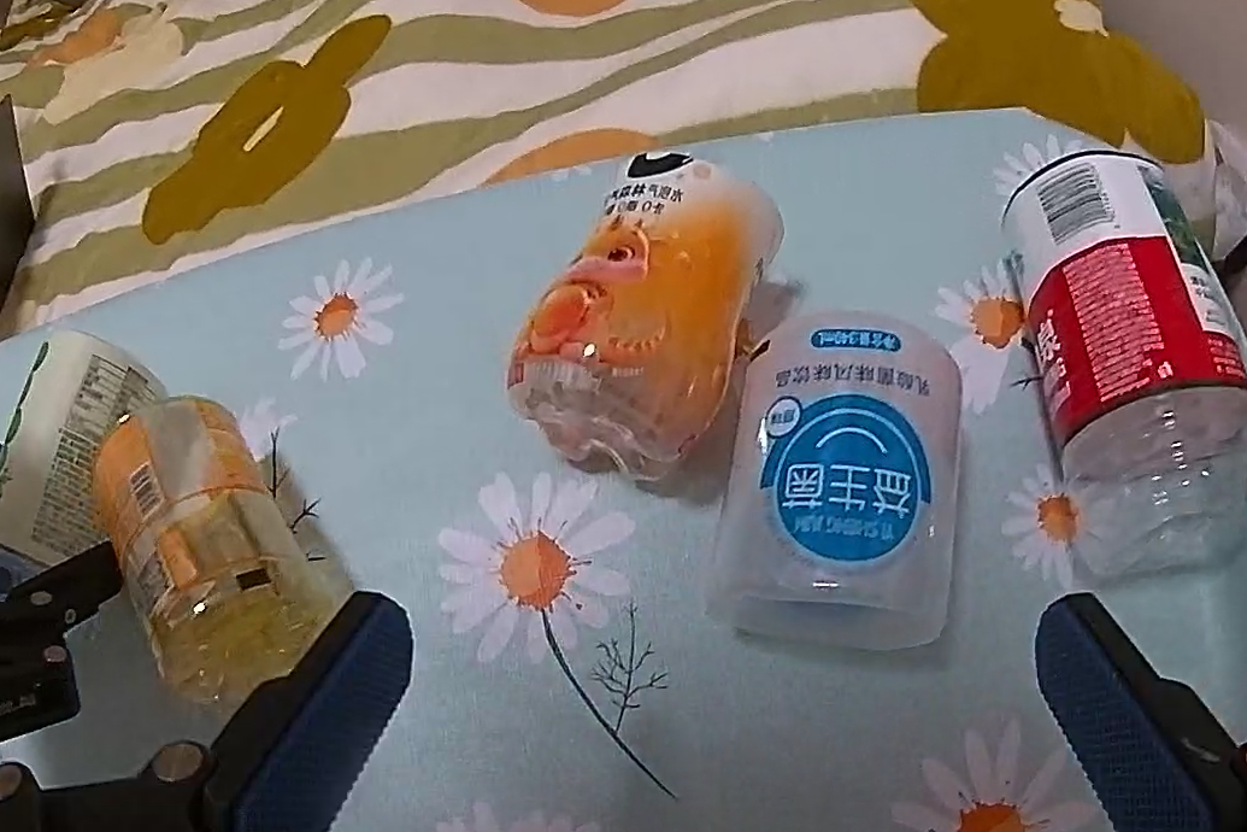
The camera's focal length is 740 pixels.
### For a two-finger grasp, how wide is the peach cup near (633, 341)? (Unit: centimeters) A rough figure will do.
5 cm

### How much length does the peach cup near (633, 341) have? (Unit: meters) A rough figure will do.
0.10 m

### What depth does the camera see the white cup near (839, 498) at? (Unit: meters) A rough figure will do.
0.16 m

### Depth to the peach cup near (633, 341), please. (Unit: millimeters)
186 mm

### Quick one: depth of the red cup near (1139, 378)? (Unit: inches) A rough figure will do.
7 in

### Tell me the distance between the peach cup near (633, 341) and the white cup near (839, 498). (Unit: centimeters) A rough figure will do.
7 cm

